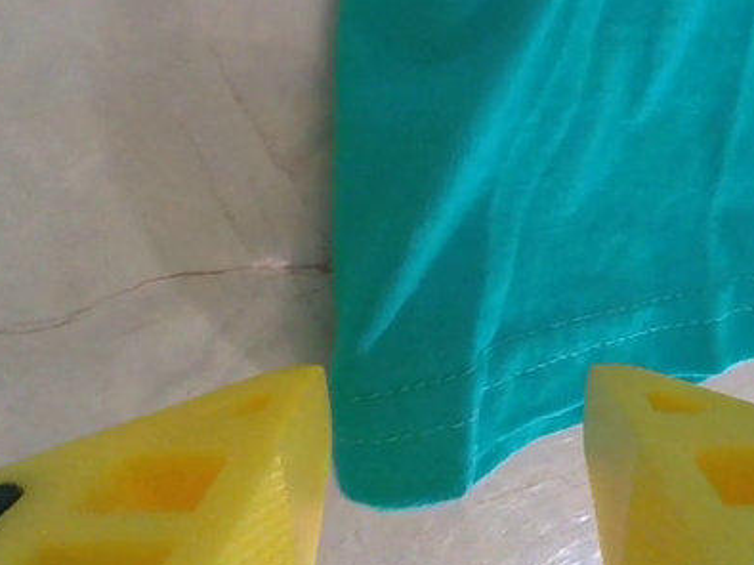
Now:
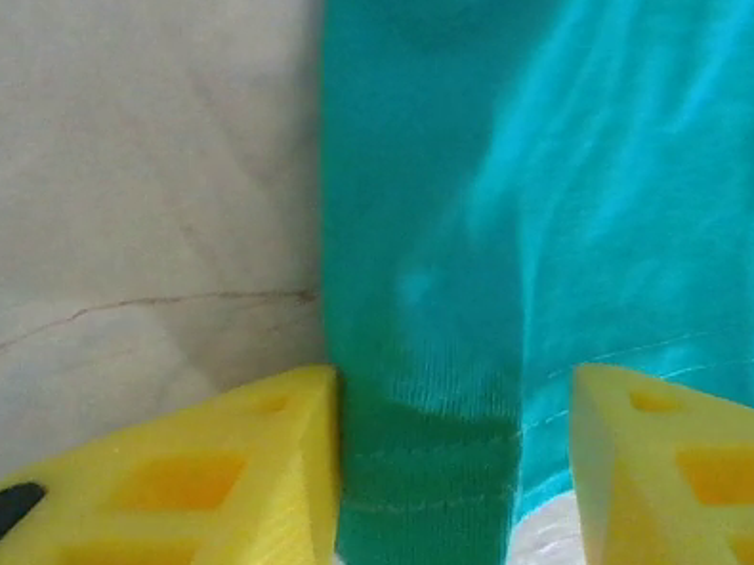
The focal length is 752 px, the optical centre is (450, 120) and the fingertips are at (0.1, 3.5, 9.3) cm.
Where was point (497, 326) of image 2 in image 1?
[481, 294]
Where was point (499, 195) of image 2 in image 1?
[484, 181]
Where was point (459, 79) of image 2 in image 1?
[448, 85]
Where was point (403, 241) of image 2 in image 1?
[403, 223]
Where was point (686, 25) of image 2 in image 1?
[646, 32]
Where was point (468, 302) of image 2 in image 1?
[457, 274]
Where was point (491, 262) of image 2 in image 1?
[477, 239]
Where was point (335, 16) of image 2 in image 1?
[345, 36]
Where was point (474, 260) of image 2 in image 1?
[463, 238]
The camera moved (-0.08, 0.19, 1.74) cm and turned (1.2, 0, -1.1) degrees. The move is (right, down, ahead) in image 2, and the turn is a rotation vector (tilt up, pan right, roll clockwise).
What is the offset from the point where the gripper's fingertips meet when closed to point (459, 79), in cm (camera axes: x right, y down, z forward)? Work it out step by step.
Same point in image 1: (448, 85)
Lens distortion: small
Without the rotation = (448, 85) rotated by (-1.2, 0, 1.1) degrees = (449, 101)
Shift in y = 101 − 79 = 22 px
Pixels from centre = 101 − 120 = -19 px
Depth = (focal length × move down − pixels from centre × move ahead) ÷ shift = (752 × 0.19 − (-19) × 1.74) ÷ 22 = (142.88 − (-33.06)) ÷ 22 = 175.94 ÷ 22 = 8.0 cm
Right of the camera = (x − centre x) × depth ÷ focal length = (459 − 450) × 8.0 ÷ 752 = 0.1 cm
Down from the camera = (y − centre y) × depth ÷ focal length = (79 − 120) × 8.0 ÷ 752 = -0.4 cm
Offset = (right, down, depth) − fingertips = (0.1, -0.4, 8.0) − (0.1, 3.5, 9.3) = (0.0, -3.9, -1.3) cm
Would the fingertips close on that exact spot? no
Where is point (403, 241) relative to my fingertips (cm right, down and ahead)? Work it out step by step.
Same point in image 1: (403, 223)
Lens distortion: small
Without the rotation = (403, 223) rotated by (-1.2, 0, 1.1) degrees = (401, 238)
Shift in y = 238 − 241 = -3 px, too small to triangulate
Depth ≈ 8.8 cm
Right of the camera = (x − centre x) × depth ÷ focal length = (403 − 450) × 8.8 ÷ 752 = -0.6 cm
Down from the camera = (y − centre y) × depth ÷ focal length = (241 − 120) × 8.8 ÷ 752 = 1.4 cm
Offset = (right, down, depth) − fingertips = (-0.6, 1.4, 8.8) − (0.1, 3.5, 9.3) = (-0.7, -2.1, -0.5) cm
Would the fingertips close on that exact spot? no
